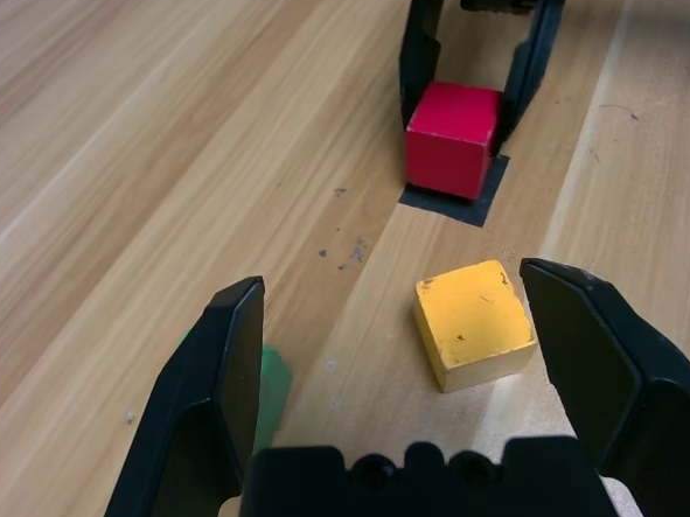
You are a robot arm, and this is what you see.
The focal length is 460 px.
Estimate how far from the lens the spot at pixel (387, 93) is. 31.9 centimetres.
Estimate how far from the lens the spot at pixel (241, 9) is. 37.4 centimetres.
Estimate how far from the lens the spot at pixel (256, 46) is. 35.2 centimetres.
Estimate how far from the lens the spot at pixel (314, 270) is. 25.5 centimetres.
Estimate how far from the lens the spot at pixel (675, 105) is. 28.0 centimetres.
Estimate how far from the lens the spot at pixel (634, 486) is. 8.3 centimetres.
